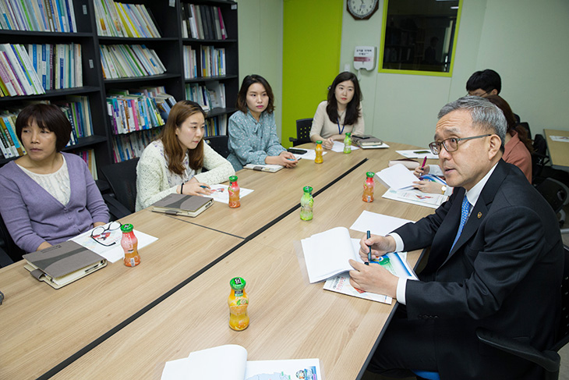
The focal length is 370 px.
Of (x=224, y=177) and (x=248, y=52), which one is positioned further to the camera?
(x=248, y=52)

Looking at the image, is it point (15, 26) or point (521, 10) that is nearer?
point (15, 26)

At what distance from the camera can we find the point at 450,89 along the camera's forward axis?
4.73m

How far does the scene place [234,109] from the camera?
4652 millimetres

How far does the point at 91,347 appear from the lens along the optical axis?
1126 mm

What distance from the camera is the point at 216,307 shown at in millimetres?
1305

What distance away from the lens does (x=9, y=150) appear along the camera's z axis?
2.68 metres

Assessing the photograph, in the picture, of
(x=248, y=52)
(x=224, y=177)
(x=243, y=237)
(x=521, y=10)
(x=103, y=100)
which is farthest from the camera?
(x=248, y=52)

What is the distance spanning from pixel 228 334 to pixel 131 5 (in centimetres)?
336

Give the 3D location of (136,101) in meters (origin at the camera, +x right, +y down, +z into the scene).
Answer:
(-1.41, -0.84, 3.47)

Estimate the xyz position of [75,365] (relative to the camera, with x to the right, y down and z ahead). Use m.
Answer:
(-0.60, 0.51, 1.06)

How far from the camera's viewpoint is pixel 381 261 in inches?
62.9

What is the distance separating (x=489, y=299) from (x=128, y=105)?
10.8 ft

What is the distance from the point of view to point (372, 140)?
3.69 meters

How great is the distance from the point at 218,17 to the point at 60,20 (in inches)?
74.6

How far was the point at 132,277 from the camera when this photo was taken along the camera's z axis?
1.48 metres

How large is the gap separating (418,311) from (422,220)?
601 mm

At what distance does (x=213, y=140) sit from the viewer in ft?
10.4

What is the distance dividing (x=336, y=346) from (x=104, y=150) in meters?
2.91

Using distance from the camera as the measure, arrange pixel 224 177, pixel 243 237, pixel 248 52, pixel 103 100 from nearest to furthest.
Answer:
pixel 243 237, pixel 224 177, pixel 103 100, pixel 248 52

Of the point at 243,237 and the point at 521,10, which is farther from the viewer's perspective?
the point at 521,10

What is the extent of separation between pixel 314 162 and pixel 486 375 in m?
2.08

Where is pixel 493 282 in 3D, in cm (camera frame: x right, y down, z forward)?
(68, 30, 119)
